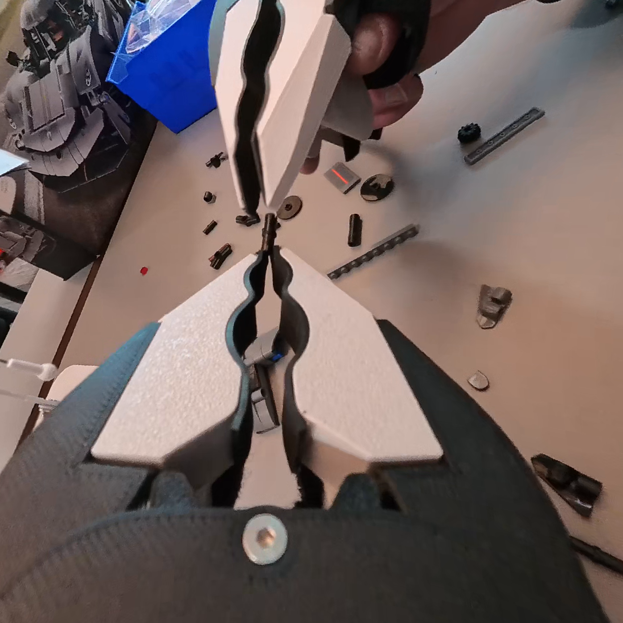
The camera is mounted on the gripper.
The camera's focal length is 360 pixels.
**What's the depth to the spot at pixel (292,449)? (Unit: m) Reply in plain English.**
Along the camera's viewing axis, the spot at pixel (292,449) is 0.08 m out.

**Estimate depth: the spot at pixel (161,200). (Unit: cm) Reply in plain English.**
Looking through the camera, the spot at pixel (161,200) is about 41 cm away.

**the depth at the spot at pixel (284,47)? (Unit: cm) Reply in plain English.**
The spot at pixel (284,47) sits 12 cm from the camera.

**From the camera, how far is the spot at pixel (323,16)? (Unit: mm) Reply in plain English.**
Seen from the camera, the spot at pixel (323,16) lies at a depth of 114 mm.

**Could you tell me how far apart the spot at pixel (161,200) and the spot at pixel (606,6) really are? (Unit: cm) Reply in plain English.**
The real-world distance between the spot at pixel (161,200) and the spot at pixel (606,6) is approximately 41 cm.

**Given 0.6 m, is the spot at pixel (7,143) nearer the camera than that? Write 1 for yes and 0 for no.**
1

